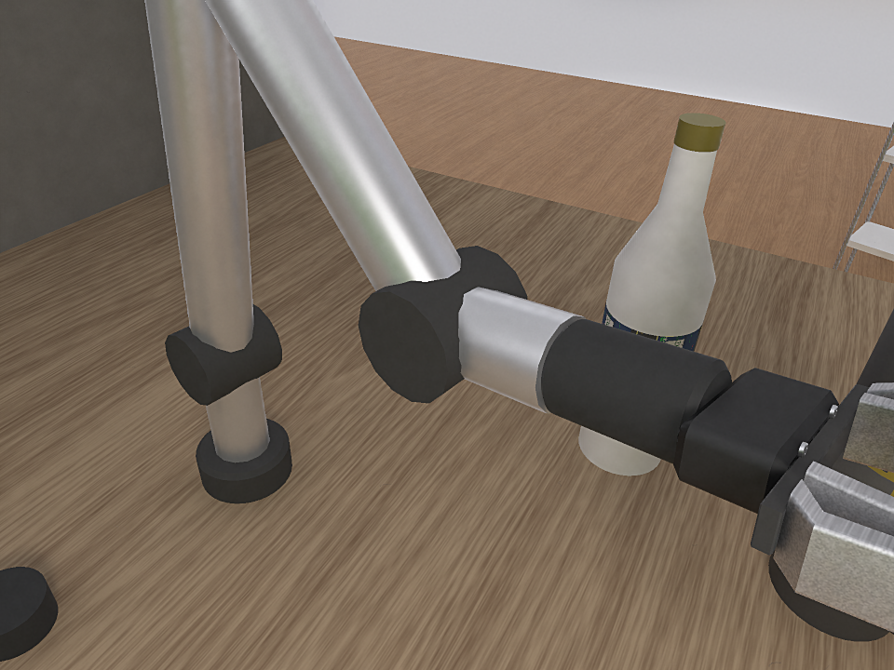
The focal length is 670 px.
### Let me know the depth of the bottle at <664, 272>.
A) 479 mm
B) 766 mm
A

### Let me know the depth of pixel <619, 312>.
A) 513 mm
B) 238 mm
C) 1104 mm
A

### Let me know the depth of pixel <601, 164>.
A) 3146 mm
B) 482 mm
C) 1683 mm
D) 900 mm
A

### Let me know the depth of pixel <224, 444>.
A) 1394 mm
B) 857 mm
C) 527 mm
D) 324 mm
C

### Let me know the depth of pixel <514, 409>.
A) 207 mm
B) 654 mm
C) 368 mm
B

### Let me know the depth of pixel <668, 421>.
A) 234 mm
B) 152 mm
A

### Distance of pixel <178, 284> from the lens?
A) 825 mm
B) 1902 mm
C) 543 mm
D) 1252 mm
A

